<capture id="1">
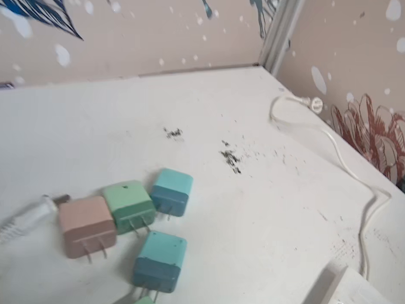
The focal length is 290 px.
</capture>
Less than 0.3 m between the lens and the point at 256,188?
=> No.
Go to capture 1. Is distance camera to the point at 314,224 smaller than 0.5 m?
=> Yes.
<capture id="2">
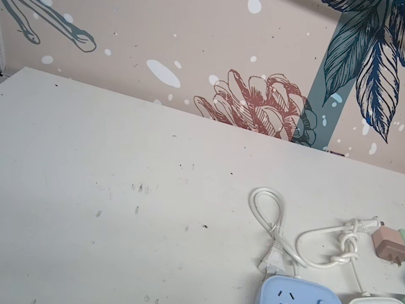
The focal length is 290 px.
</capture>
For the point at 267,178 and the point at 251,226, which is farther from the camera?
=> point at 267,178
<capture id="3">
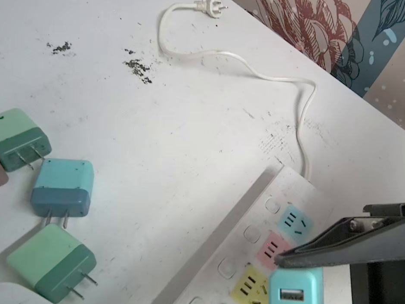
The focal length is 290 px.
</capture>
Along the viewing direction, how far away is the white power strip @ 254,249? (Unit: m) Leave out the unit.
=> 0.274
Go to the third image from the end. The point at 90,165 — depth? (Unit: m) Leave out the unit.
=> 0.387
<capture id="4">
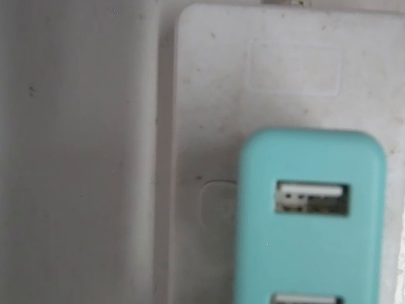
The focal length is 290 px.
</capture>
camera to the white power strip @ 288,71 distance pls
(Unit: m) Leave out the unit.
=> 0.090
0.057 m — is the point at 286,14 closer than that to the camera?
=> No.
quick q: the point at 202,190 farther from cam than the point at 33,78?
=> No.
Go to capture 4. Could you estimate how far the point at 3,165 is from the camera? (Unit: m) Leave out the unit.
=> 0.152
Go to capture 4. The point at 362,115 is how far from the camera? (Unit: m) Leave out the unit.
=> 0.084
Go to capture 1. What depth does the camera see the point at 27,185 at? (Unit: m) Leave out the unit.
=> 0.351
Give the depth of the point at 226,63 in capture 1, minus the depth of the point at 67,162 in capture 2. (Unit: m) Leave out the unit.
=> 0.281
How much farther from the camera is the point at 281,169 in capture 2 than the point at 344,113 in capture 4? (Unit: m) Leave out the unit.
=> 0.422
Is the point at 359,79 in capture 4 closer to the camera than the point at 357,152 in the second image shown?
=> Yes.
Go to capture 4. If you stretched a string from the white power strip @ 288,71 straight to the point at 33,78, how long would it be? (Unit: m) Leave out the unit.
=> 0.112
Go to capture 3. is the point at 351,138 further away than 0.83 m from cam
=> No.
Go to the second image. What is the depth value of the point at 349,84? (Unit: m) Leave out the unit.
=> 0.553
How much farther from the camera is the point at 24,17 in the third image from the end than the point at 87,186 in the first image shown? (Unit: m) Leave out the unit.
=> 0.194
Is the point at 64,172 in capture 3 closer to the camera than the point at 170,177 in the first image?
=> Yes.
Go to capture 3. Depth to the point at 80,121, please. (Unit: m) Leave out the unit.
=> 0.373
